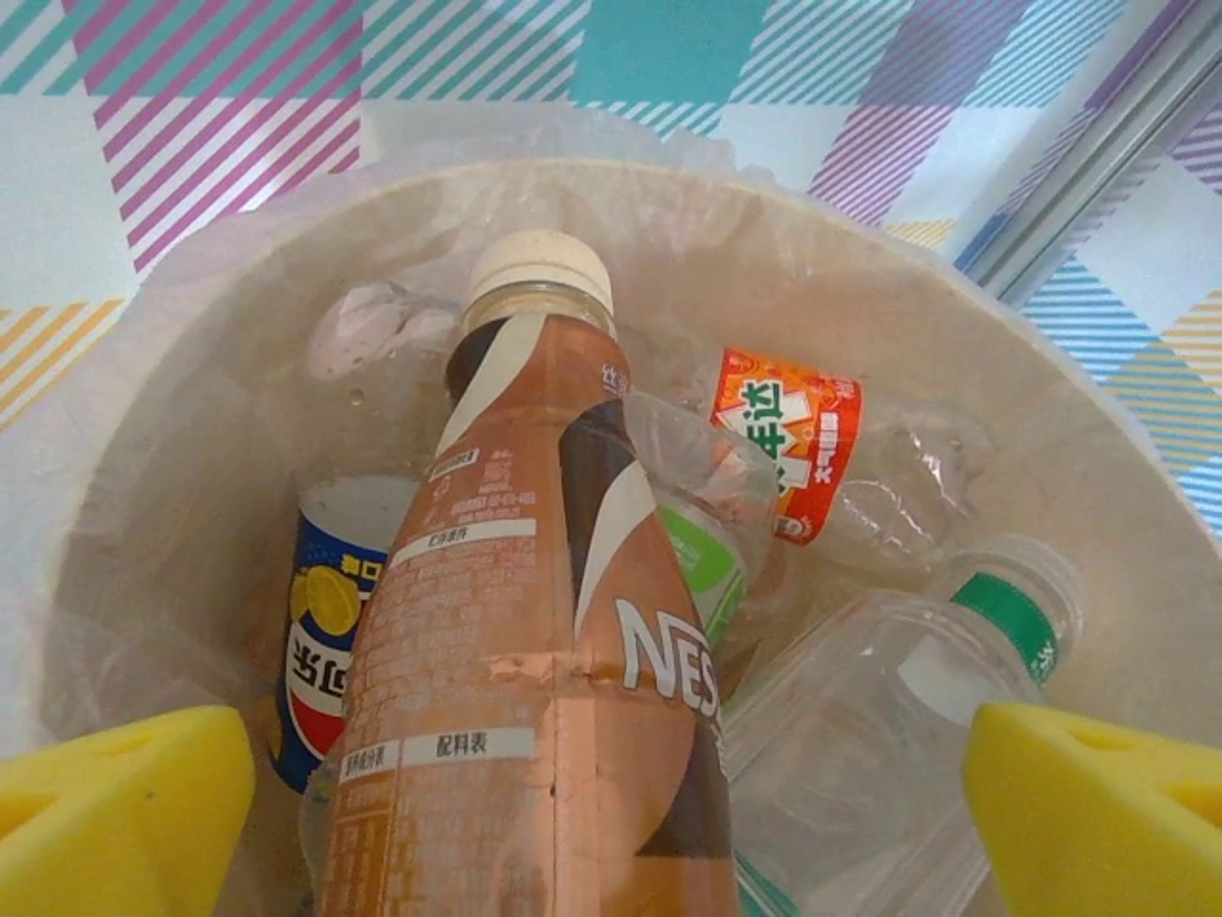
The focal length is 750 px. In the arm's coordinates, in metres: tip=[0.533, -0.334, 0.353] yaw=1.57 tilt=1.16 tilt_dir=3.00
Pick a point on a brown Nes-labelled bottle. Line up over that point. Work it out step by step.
Brown Nes-labelled bottle: pixel (554, 650)
Where the gripper would land: (606, 744)
Error right in the image ≈ -0.009 m
Error up in the image ≈ 0.007 m
Image right, in the arm's axes = (cos(yaw), sin(yaw)) = (cos(1.57), sin(1.57)) = (0.001, 1.000)
Image up, in the arm's axes = (-sin(yaw), cos(yaw)) = (-1.000, 0.001)
Move = error right × image right + error up × image up = -0.009 × (0.001, 1.000) + 0.007 × (-1.000, 0.001) = (-0.007, -0.009) m
Goal = tip + move = (0.533, -0.334) + (-0.007, -0.009) = (0.526, -0.343) m
Distance to move = √((-0.007)² + (-0.009)²) = 0.011 m
Lined up already (within 0.02 m)? 0.011 < 0.02, so yes
